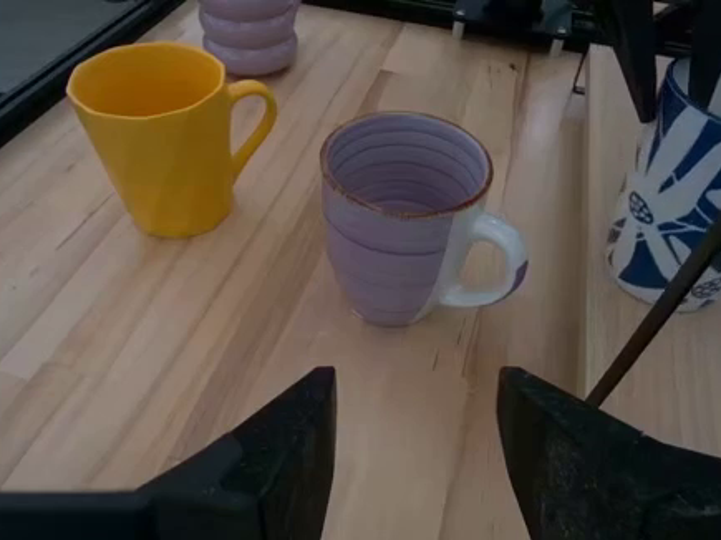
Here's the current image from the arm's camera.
<question>After mirroring the image horizontally, which of the two has the smaller x coordinate, the orange mug or the white handle?</question>
<answer>The white handle.</answer>
<question>Which of the white handle or the orange mug survives longer if the picture is cropped upward from its bottom?</question>
<answer>The orange mug.</answer>
<question>If this photo were printed on thin paper and held up to a light, would the white handle look to the left or right of the orange mug when seen from the back?</question>
<answer>Left.</answer>
<question>Looking from the bottom of the picture upward, is the white handle seen later than the orange mug?</question>
<answer>No.</answer>
